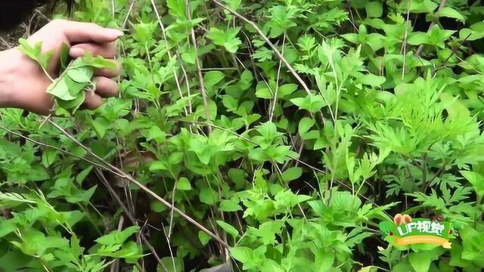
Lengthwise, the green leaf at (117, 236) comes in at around 0.2 feet.
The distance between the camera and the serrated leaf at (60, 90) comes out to 4.3 feet.
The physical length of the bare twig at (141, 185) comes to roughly 1.0 feet.
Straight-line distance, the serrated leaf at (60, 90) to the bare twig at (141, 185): 0.5 feet.
